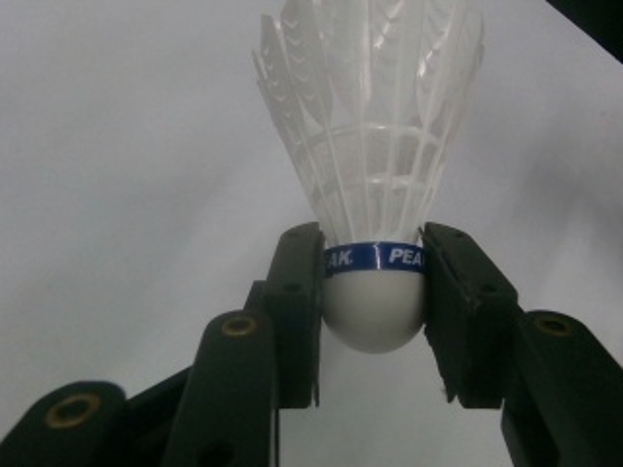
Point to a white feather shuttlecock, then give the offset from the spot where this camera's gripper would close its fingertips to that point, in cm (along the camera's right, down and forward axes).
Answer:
[370, 185], offset (-0.4, -1.7, -3.2)

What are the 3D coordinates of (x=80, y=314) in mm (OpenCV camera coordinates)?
(-88, 31, 165)

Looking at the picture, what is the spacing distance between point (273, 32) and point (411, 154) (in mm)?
36

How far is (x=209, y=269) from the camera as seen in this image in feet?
0.61

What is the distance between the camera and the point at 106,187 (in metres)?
0.19

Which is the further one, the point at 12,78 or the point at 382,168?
the point at 12,78

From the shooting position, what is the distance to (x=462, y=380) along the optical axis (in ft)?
0.24

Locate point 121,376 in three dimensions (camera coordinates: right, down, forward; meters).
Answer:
(-0.071, 0.053, 0.161)

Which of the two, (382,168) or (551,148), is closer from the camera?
(382,168)

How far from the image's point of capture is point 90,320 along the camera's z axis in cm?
16.5

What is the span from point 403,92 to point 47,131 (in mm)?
172

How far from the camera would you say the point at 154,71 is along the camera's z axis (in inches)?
8.55

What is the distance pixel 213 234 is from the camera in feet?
0.63

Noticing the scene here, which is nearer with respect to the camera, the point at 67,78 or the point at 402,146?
the point at 402,146

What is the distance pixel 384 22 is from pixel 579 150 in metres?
0.29

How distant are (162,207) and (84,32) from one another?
0.10m

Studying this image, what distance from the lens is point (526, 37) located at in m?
0.33

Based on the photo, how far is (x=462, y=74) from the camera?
85mm
